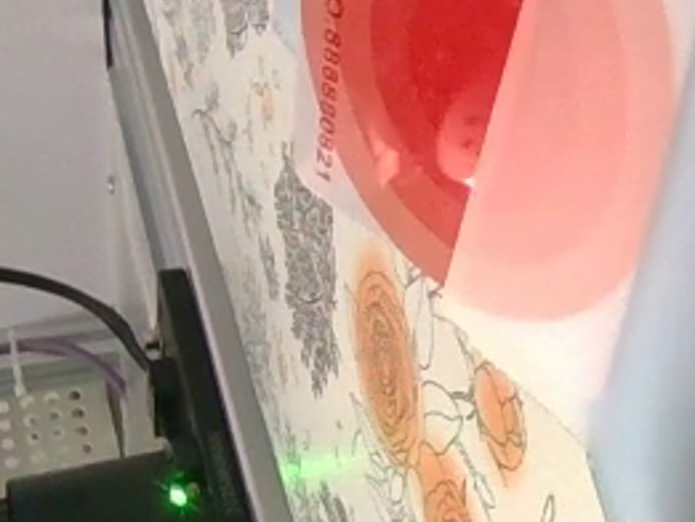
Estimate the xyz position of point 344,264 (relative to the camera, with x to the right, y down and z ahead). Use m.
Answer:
(0.000, 0.001, 0.245)

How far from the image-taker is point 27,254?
73.9cm

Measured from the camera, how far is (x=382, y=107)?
0.418 feet

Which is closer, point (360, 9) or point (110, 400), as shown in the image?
point (360, 9)

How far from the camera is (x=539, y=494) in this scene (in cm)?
15.8

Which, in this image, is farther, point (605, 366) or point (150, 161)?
point (150, 161)

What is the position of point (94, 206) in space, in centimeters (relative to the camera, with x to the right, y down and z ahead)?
(-14.1, -3.2, 72.5)

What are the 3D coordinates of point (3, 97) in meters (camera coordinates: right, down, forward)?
(-0.172, -0.086, 0.656)

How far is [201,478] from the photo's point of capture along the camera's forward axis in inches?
15.99

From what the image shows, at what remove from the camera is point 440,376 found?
7.63 inches

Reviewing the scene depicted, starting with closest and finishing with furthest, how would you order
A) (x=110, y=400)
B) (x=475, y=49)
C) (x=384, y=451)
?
1. (x=475, y=49)
2. (x=384, y=451)
3. (x=110, y=400)

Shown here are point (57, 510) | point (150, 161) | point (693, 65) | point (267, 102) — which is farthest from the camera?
point (150, 161)

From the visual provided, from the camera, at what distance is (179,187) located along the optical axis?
465 mm

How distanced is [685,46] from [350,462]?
0.631 feet

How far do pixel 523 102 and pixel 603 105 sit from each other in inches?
0.43

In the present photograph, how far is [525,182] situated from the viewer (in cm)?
10.6

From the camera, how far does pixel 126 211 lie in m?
0.632

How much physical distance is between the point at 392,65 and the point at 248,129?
0.206 m

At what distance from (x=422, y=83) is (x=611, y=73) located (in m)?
0.031

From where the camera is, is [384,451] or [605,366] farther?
[384,451]

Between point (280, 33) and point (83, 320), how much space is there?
1.783 feet

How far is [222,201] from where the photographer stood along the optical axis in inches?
15.01

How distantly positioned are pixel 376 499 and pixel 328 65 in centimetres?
13.3
